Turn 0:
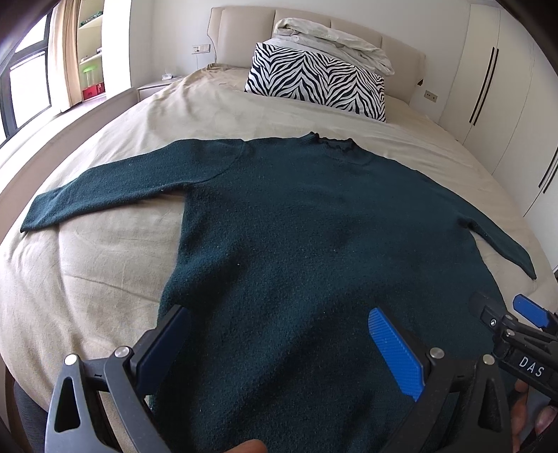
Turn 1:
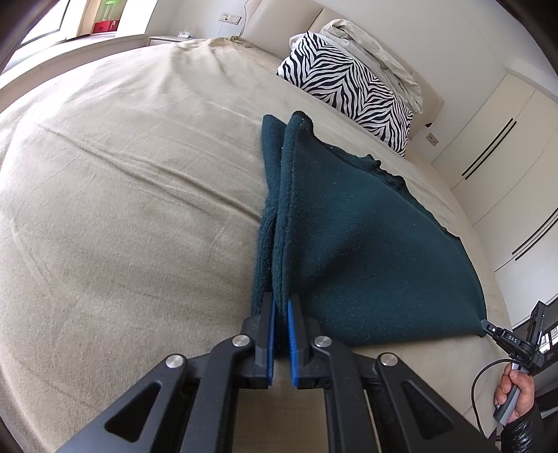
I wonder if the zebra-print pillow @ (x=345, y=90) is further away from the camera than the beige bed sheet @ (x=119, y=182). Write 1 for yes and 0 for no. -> 1
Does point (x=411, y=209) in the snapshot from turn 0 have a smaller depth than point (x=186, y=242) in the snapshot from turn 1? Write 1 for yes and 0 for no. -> 0
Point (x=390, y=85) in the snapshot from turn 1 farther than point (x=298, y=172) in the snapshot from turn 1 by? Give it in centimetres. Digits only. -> 60.4
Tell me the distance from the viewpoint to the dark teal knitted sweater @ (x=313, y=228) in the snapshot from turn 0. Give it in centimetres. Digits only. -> 26.0
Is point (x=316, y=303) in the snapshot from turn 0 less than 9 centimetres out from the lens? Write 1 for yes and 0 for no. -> 0
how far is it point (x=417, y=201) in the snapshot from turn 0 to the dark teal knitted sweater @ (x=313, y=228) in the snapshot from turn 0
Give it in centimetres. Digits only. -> 24.0
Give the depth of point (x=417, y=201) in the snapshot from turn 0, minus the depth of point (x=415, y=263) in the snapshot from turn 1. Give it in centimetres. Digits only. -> 13.3
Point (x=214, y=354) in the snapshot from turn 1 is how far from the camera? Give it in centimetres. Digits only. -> 6.4
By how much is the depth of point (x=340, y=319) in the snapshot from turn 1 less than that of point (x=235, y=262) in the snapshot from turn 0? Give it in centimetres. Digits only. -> 8.1
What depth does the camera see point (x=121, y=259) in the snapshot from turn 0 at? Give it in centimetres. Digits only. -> 19.6
